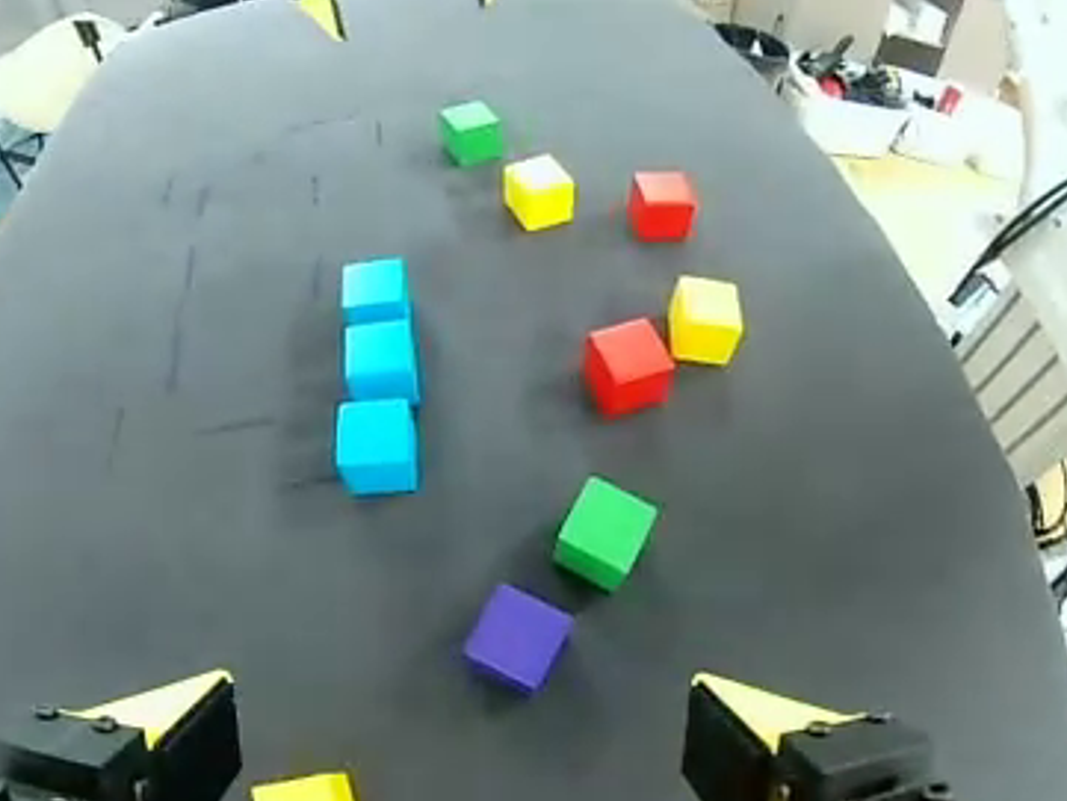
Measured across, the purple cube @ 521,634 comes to 3.0 cm.
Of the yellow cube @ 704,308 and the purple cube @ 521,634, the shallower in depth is the purple cube.
